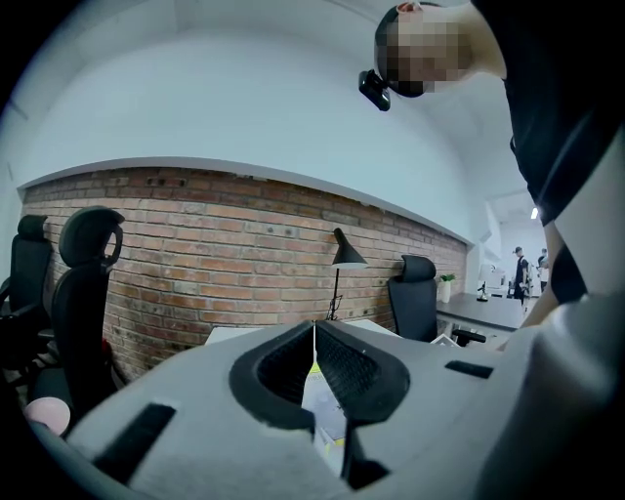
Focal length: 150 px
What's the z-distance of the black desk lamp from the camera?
Approx. 21 inches.
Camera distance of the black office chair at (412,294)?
Approx. 33 inches.
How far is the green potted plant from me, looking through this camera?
Approx. 43 inches.
